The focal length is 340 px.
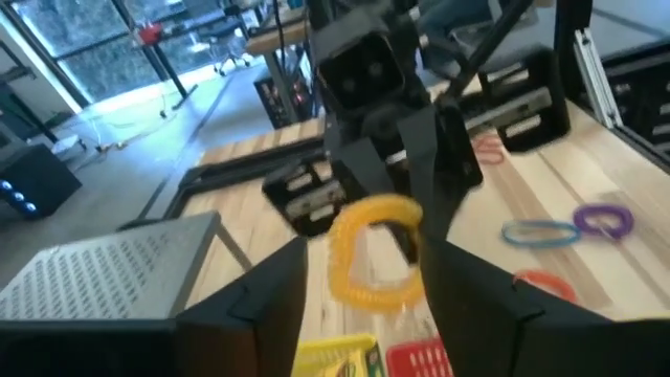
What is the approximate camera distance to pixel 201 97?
13.727 feet

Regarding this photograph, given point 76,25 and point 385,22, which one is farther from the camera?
point 76,25

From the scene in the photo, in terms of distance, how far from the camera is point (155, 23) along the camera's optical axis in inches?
152.54

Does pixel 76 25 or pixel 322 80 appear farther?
pixel 76 25

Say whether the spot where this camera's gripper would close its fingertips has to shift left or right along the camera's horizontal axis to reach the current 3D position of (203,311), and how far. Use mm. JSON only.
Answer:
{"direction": "left", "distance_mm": 34}

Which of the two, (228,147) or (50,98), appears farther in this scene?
(50,98)

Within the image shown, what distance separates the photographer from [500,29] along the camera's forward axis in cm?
49.7

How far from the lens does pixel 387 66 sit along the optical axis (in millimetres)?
195

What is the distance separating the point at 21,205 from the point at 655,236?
378.1cm

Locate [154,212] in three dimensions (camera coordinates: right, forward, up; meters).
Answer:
(-1.287, 2.374, -0.143)

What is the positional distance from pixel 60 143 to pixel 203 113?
1699mm

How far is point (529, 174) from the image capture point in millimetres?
460

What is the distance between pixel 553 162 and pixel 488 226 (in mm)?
146

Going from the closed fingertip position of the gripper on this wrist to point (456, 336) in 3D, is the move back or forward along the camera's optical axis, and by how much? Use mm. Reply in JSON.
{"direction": "back", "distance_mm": 28}

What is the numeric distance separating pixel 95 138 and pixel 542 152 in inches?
186.90

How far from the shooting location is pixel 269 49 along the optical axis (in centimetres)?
179.7

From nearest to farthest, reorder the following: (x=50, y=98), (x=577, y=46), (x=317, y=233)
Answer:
(x=317, y=233) → (x=577, y=46) → (x=50, y=98)

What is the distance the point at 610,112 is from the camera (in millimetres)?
483

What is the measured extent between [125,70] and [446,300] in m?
5.35

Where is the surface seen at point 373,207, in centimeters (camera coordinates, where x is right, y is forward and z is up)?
(1.5, 13.8, -0.7)

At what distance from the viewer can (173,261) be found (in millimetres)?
296

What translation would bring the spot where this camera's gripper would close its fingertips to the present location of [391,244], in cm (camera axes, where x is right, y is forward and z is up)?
(6.0, 33.0, -4.9)

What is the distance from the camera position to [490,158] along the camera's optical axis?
0.51 metres

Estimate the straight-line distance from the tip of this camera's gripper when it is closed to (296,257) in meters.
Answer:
0.03

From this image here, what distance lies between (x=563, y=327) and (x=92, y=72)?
564.2 cm

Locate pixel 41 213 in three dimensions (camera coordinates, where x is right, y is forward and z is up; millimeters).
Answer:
(-2473, 2802, -179)

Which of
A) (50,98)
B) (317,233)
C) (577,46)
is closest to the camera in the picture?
(317,233)
